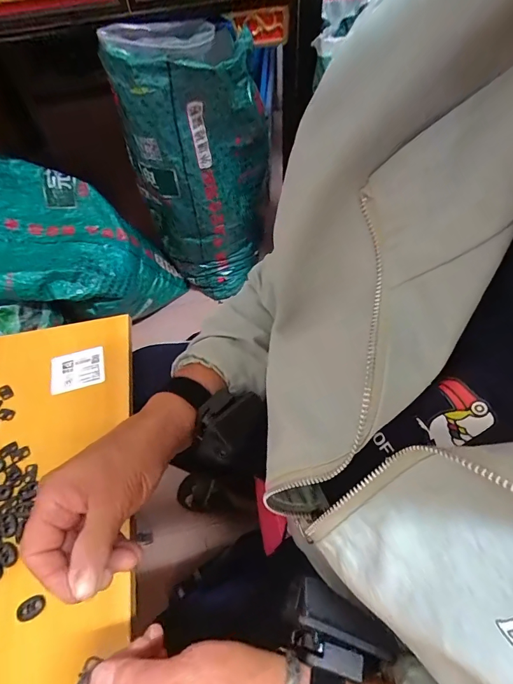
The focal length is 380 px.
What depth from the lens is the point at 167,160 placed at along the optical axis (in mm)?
754

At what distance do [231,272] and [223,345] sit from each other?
76.7cm

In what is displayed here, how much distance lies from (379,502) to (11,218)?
99.9 centimetres

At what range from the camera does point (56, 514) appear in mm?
247

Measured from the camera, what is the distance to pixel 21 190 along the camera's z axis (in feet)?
2.967

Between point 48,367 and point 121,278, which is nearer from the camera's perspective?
point 48,367

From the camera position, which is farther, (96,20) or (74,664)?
(96,20)

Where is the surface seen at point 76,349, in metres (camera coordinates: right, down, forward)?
(-0.215, 0.009, 0.455)

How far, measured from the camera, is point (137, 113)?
0.669 m

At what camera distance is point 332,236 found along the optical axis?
0.223 meters

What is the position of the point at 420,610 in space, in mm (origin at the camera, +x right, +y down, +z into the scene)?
(72, 119, 169)

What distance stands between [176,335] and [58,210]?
0.423 metres

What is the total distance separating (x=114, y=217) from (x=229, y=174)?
0.322 meters

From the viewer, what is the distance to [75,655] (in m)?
0.297

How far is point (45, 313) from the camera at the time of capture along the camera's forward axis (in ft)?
2.934

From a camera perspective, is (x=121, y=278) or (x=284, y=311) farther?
(x=121, y=278)

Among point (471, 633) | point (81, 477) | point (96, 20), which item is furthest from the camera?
point (96, 20)

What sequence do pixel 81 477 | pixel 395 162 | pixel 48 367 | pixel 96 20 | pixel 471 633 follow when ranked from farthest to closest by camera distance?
1. pixel 96 20
2. pixel 48 367
3. pixel 81 477
4. pixel 395 162
5. pixel 471 633

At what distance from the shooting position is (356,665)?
0.224 meters

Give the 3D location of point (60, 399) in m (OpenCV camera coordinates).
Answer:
(-0.215, 0.063, 0.419)

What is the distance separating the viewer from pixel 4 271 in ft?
2.579

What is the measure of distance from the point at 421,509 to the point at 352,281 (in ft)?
0.438

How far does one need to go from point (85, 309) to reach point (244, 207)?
1.526ft
